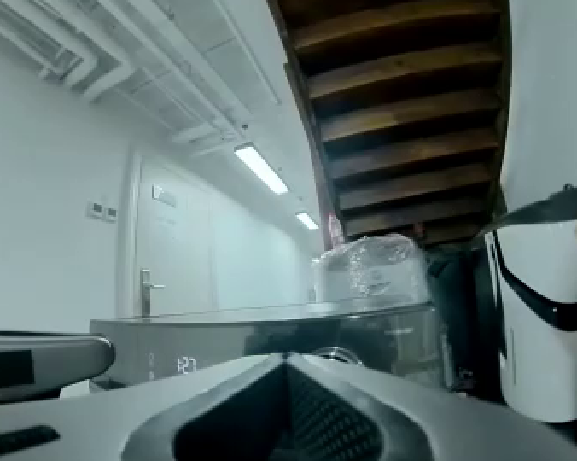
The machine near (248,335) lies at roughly 0.9 feet from the camera.
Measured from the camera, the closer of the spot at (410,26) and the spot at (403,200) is the spot at (410,26).
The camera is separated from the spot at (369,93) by 4.5 feet.
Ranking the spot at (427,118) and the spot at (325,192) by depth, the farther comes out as the spot at (325,192).
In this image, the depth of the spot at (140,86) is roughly 5.6 feet.
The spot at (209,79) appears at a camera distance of 5.2 feet.
